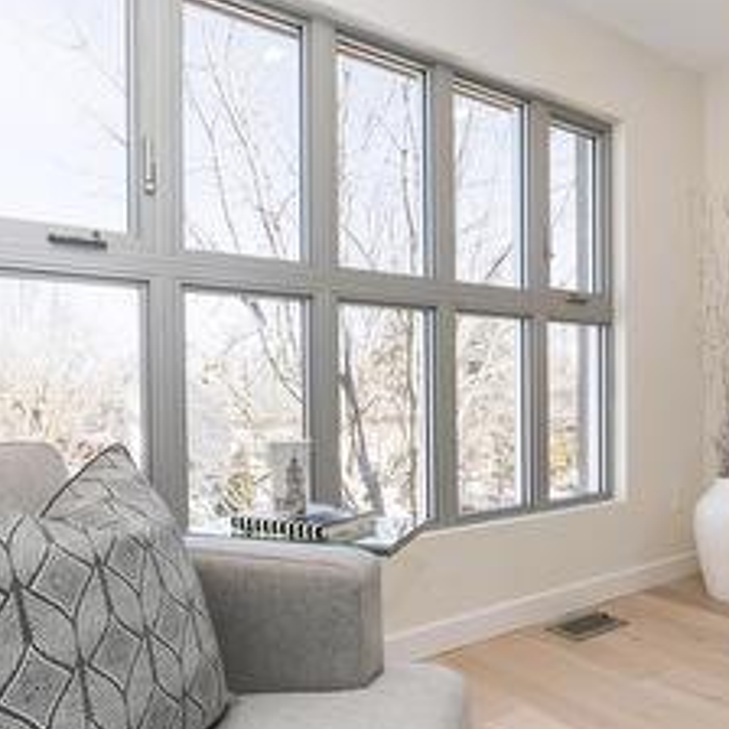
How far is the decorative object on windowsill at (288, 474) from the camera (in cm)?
196.5
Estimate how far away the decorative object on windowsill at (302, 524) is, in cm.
174.9
